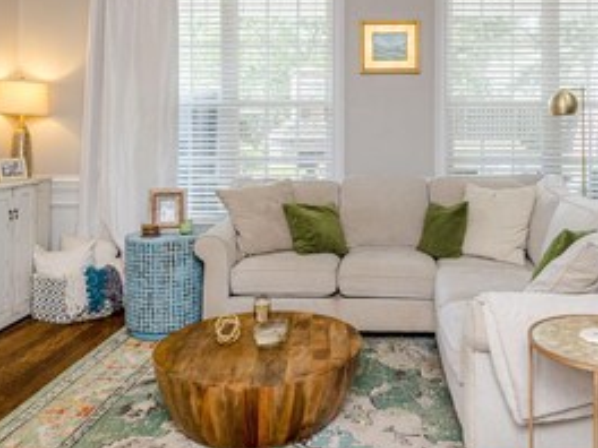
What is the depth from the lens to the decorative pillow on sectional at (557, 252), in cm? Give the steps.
Edges: (531, 278), (589, 230)
Real size parallel to the image plane ~ 33.7 cm
Apparent size = sqrt((589 - 531)**2 + (278 - 230)**2) = 75 px
Focal length ~ 590 px
Distance = focal length * real size / apparent size = 590 * 33.7 / 75 = 265.1 cm
